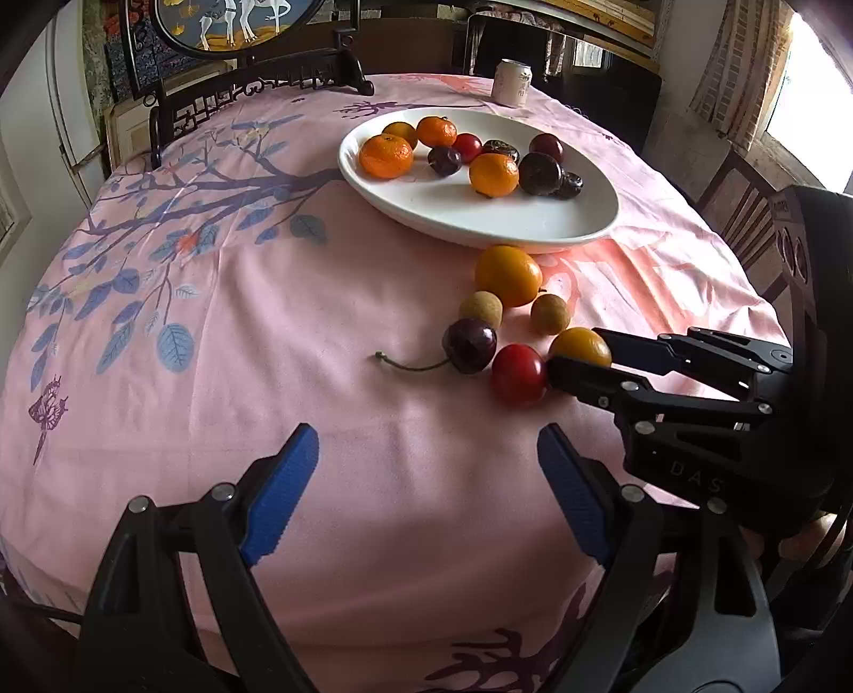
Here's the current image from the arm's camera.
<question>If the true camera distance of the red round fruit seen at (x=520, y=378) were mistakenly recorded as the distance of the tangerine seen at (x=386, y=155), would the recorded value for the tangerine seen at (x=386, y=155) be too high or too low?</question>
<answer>too low</answer>
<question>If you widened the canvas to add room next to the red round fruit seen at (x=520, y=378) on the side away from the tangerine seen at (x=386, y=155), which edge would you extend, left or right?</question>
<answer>right</answer>
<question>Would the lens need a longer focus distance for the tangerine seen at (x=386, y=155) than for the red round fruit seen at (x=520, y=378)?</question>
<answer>yes</answer>
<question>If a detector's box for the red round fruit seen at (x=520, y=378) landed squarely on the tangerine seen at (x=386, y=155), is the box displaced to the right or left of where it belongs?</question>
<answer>left</answer>
